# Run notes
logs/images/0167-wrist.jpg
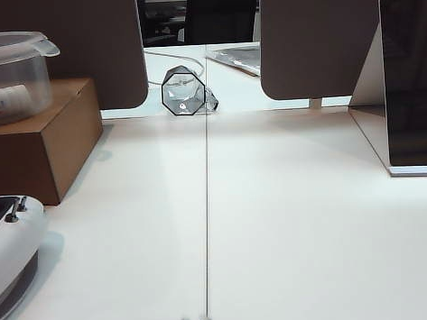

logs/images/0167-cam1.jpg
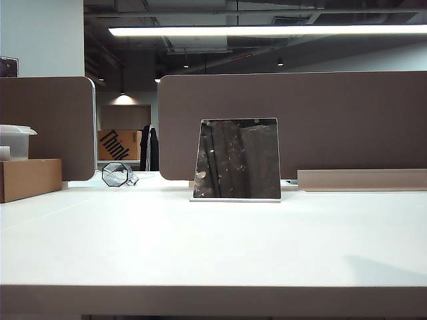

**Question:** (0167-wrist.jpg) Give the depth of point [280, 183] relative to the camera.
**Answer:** 50.3 cm

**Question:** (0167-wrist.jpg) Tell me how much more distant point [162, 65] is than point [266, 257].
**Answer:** 76.8 cm

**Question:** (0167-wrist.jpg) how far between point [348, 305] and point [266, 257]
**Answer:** 8.7 cm

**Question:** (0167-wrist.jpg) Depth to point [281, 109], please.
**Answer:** 75.5 cm

